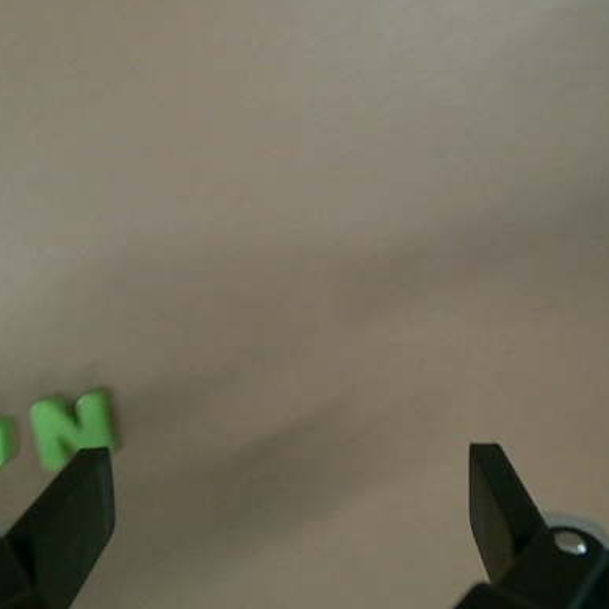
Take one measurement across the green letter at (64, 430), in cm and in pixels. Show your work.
Physical size ≈ 3.3 cm
Edges: (34, 437), (109, 422)
Size in the image = √((109 - 34)² + (437 - 422)²) = 76 px
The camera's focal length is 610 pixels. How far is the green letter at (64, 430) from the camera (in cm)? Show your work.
Depth = focal length × physical size / size in the image = 610 × 3.3 / 76 = 26.5 cm
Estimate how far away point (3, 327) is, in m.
0.26
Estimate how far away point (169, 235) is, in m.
0.26
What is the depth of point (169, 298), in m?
0.26
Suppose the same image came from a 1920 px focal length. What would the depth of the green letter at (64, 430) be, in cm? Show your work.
Depth = focal length × physical size / size in the image = 1920 × 3.3 / 76 = 83.4 cm
